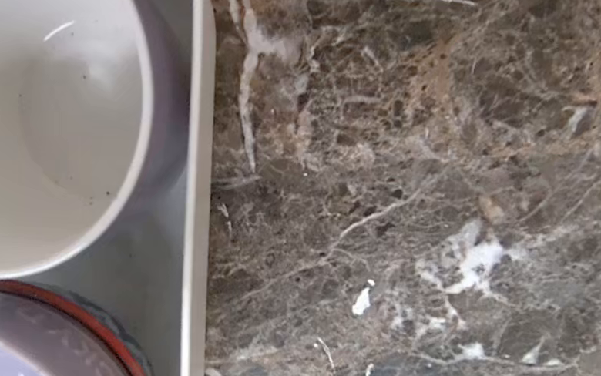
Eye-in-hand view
<question>Relative to the camera, is point (11,327) nearer than point (418,103)?
[1] Yes
[2] No</question>
<answer>1</answer>
<question>From where this photo was taken, how far away is point (475,75)?
[1] 1067 millimeters
[2] 621 millimeters
[3] 361 millimeters
[4] 210 millimeters</question>
<answer>4</answer>
<question>What is the true 3D distance from point (420,348) to point (72,158)?
[1] 76 millimeters
[2] 158 millimeters</question>
<answer>2</answer>
<question>How far off is point (399,156) from whoever took this picture?
[1] 461 millimeters
[2] 212 millimeters
[3] 97 millimeters</question>
<answer>2</answer>
<question>Estimate the true distance between point (418,103) and point (270,41).
[1] 62 millimeters
[2] 207 millimeters
[3] 92 millimeters
[4] 138 millimeters</question>
<answer>1</answer>
<question>How far off is point (420,348) from whoever took this picture?
[1] 217 millimeters
[2] 347 millimeters</question>
<answer>1</answer>
